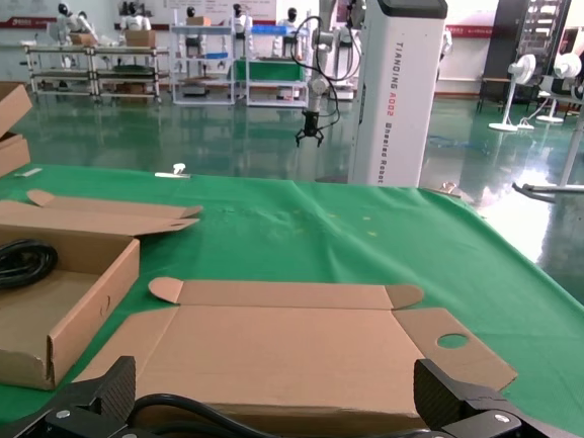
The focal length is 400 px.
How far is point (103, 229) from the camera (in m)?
0.483
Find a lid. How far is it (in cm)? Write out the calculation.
Pixel: (280, 352)
Edge pixels: (98, 353), (508, 365)
Size in pixels = √((508 − 98)² + (365 − 353)²) = 410 px
Real size ≈ 34.6 cm
Distance from the camera = focal length × real size ÷ size in pixels = 400 × 34.6 ÷ 410 = 33.8 cm
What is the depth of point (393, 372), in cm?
30.3
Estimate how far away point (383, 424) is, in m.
0.253
